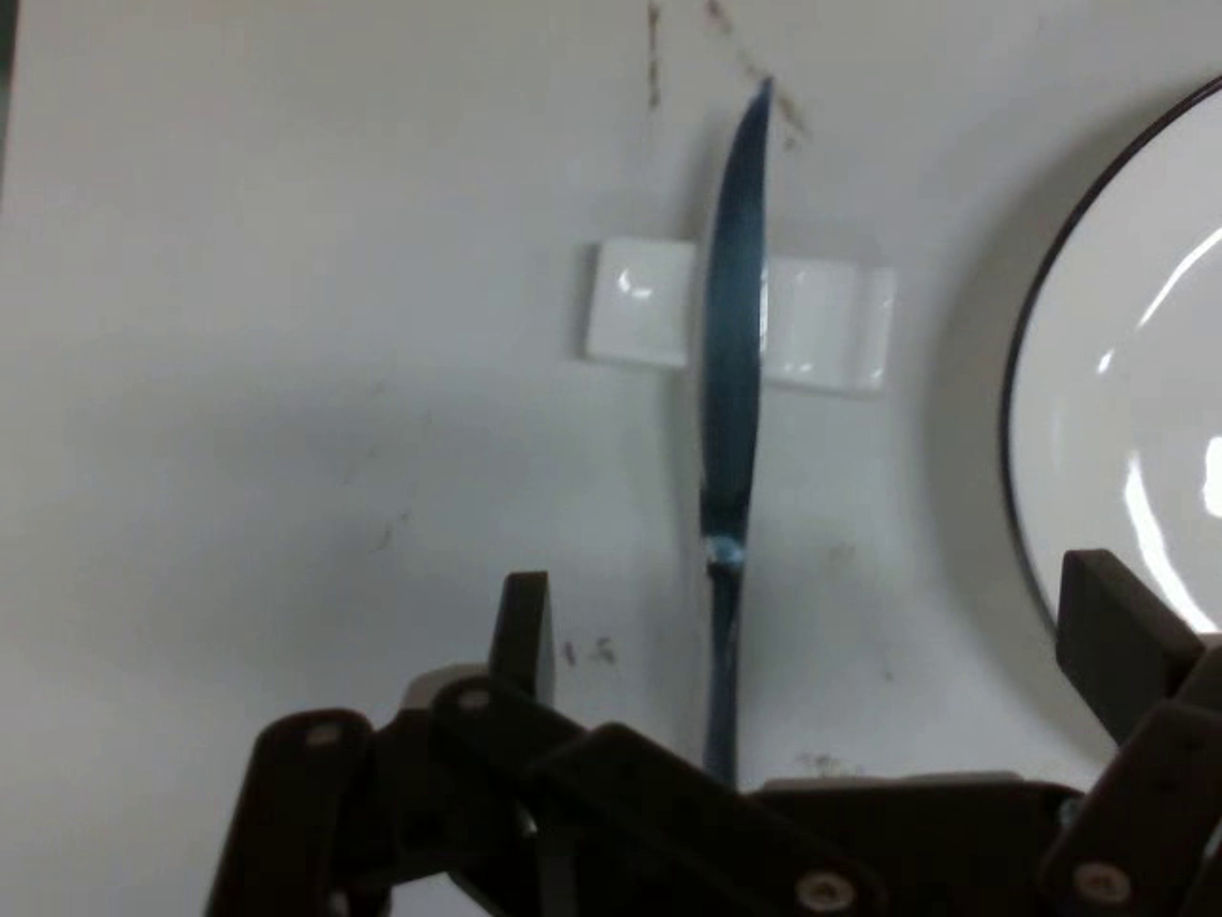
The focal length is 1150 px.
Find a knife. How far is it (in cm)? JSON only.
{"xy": [732, 383], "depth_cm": 28.0}
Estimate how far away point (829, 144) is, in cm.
29.4
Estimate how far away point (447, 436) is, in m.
0.31
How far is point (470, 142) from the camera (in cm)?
31.0
